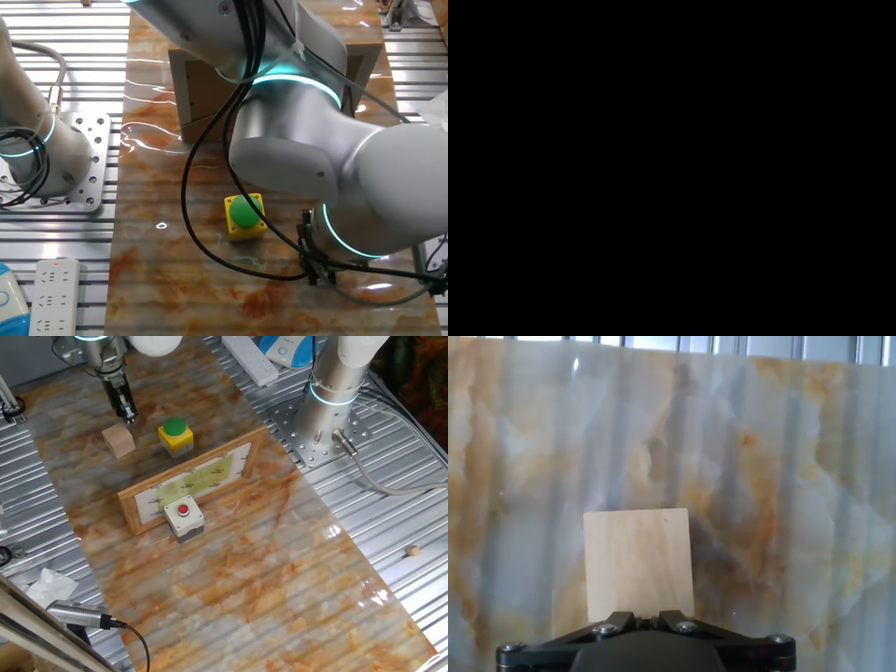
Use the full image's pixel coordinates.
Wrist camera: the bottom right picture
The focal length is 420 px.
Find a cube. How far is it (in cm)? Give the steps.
Location: (636, 563)
Edges: (585, 567), (691, 560)
Size in the image = sqrt((691 - 585)^2 + (567 - 560)^2) = 106 px
True size: about 5.1 cm
Depth = focal length * true size / size in the image = 420 * 5.1 / 106 = 20.2 cm
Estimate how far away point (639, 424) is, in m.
0.292
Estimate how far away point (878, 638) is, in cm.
29.2
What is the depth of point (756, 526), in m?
0.292
